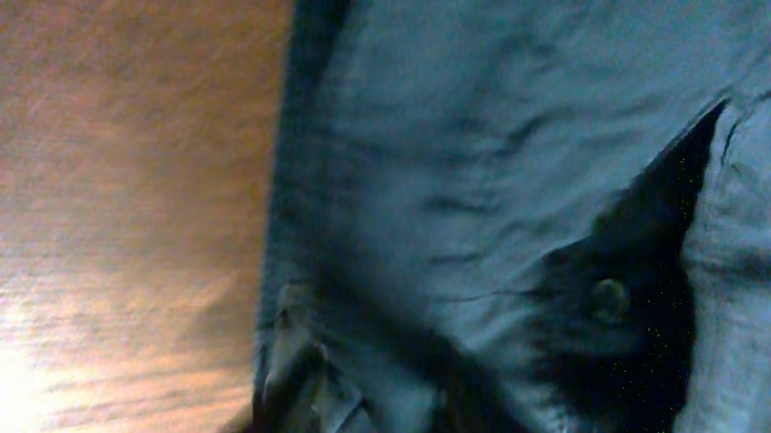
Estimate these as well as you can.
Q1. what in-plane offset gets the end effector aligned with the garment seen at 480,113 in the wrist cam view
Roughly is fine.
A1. 29 mm to the right; 48 mm up

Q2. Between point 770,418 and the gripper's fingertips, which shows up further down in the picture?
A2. point 770,418

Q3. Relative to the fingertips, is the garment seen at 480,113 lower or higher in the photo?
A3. higher

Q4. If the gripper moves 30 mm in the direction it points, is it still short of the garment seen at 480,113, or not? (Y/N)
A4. Y

